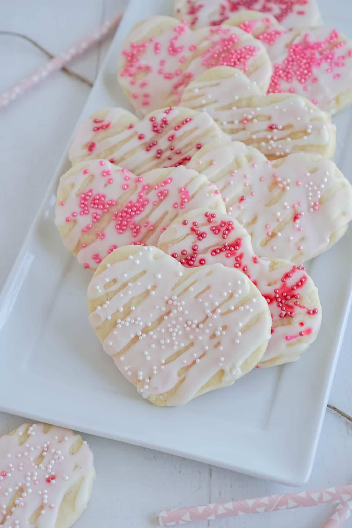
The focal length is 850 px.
The scene depth at the iced sugar cookie at pixel (177, 323) is 33.0 centimetres.
To fit around the iced sugar cookie at pixel (177, 323), the fingers should spread 7.2 centimetres.
